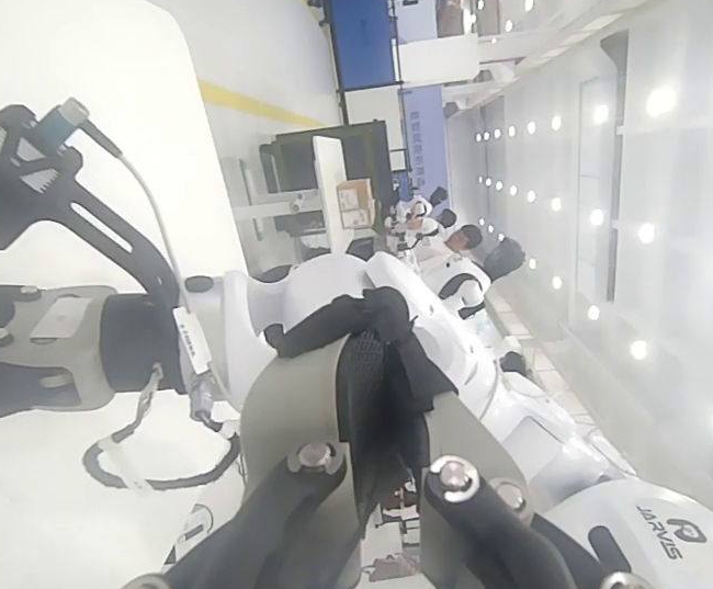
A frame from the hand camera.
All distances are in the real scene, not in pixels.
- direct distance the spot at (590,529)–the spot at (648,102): 6.28 metres.
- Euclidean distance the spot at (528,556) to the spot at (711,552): 0.51 metres.
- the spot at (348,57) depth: 6.03 metres.
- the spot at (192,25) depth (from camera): 2.61 metres.
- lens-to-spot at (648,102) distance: 5.46 metres.
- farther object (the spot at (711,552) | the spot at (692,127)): The spot at (692,127).
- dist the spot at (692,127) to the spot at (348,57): 3.79 metres.
